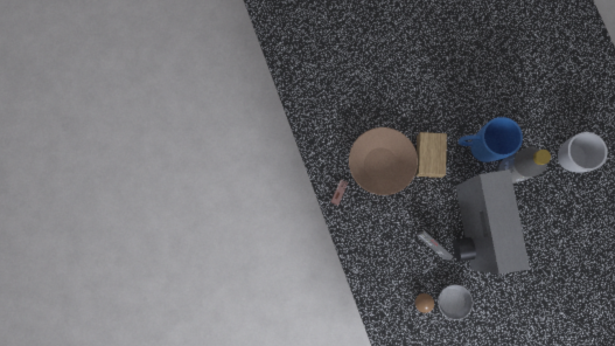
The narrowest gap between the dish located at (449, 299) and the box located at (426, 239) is 0.06 metres.
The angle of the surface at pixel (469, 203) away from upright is 0 deg.
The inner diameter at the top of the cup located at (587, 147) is 0.08 metres.
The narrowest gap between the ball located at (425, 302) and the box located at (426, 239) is 0.09 metres.
